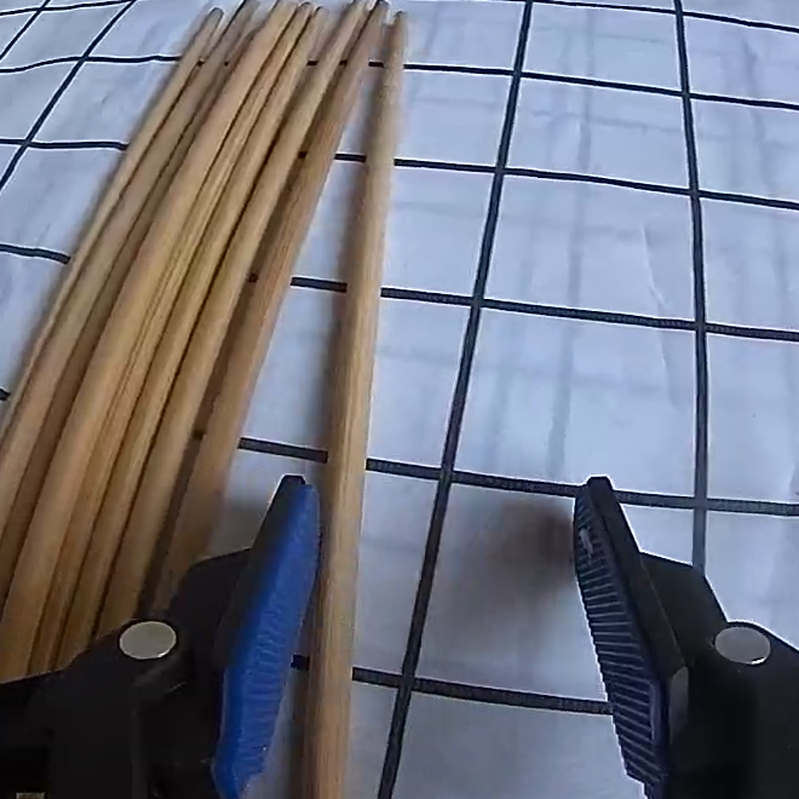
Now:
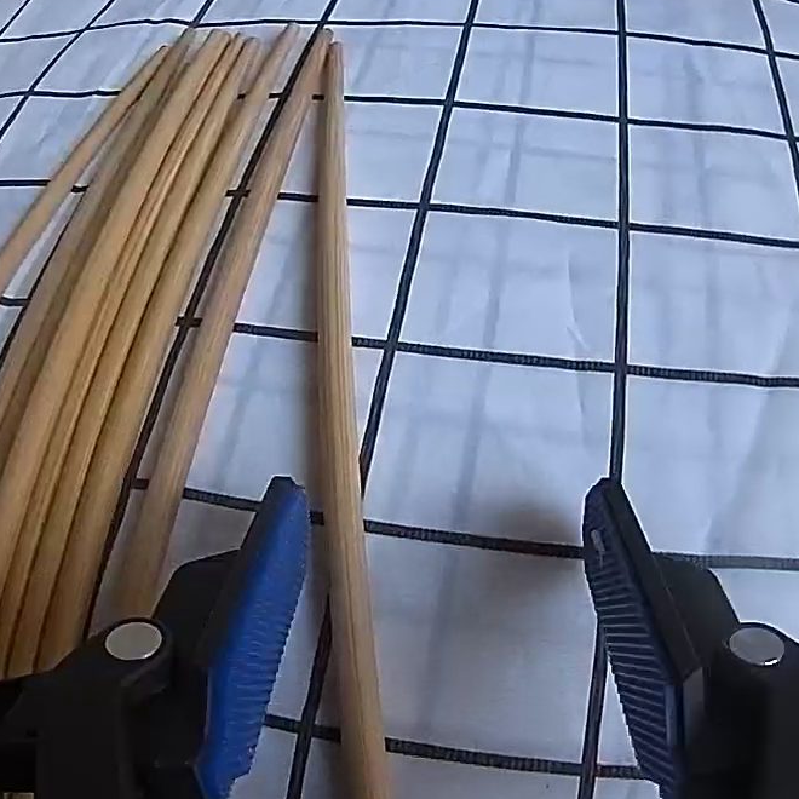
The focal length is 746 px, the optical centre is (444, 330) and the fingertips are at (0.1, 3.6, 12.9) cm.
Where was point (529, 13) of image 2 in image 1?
out of view
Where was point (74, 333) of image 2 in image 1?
[145, 288]
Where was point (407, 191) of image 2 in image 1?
[482, 156]
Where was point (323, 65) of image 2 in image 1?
[386, 35]
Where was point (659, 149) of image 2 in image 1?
[722, 122]
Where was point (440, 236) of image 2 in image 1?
[518, 199]
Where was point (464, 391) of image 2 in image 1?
[551, 346]
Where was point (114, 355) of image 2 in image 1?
[186, 309]
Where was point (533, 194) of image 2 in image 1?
[606, 161]
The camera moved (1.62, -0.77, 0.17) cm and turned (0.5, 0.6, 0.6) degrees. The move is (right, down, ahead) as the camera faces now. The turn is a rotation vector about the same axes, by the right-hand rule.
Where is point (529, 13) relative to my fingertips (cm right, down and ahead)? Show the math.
Match in image 1: out of view, so can't triangulate
Estimated depth ≈ 22.0 cm
Right of the camera ≈ 2.7 cm
Down from the camera ≈ -10.0 cm
From the fingertips = (right, down, depth) − fingertips = (2.7, -10.0, 22.0) − (0.1, 3.6, 12.9) = (2.6, -13.6, 9.1) cm
Between the fingers? no
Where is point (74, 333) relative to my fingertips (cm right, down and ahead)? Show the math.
Match in image 1: (145, 288)
Lens distortion: too large to triangulate
Estimated depth ≈ 14.9 cm
Right of the camera ≈ -8.1 cm
Down from the camera ≈ 0.1 cm
From the fingertips = (right, down, depth) − fingertips = (-8.1, 0.1, 14.9) − (0.1, 3.6, 12.9) = (-8.2, -3.5, 2.0) cm
Between the fingers? no
